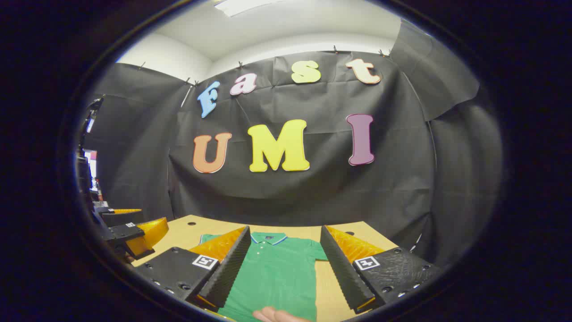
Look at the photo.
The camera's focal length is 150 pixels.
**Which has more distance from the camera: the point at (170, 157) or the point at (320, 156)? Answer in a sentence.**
The point at (170, 157) is the more distant one.

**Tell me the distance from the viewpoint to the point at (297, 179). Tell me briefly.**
Somewhere near 29.2 inches.

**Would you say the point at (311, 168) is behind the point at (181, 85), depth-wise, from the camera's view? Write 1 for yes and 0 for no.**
0

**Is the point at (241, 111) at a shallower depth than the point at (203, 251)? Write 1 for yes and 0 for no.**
0

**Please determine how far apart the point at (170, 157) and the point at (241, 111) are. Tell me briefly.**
Around 28.2 inches.

